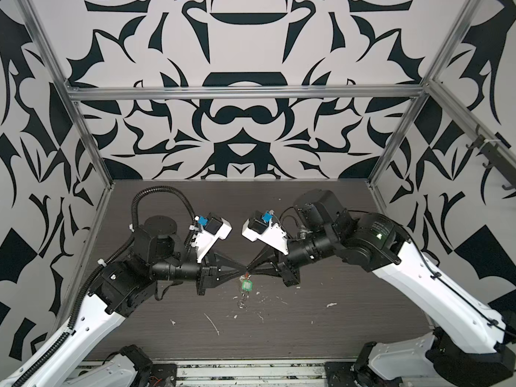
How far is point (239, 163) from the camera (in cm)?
122.0
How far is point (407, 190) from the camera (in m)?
1.052
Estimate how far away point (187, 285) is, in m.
0.918
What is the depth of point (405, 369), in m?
0.555
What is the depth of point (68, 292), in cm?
95.5
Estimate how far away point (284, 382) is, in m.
0.748
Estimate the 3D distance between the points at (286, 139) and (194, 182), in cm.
43.5
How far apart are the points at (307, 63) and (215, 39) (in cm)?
29.8
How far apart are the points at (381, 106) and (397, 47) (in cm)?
20.0
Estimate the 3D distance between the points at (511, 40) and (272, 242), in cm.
78.6
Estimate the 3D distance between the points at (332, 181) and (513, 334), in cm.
92.2
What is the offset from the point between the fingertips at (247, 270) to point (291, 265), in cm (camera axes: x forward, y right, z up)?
-6.2, 7.6, 2.4
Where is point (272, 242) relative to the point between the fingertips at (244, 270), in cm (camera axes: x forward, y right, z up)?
-6.7, 4.8, 6.5
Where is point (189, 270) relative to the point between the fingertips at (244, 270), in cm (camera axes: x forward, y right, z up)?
-5.4, -10.8, 1.1
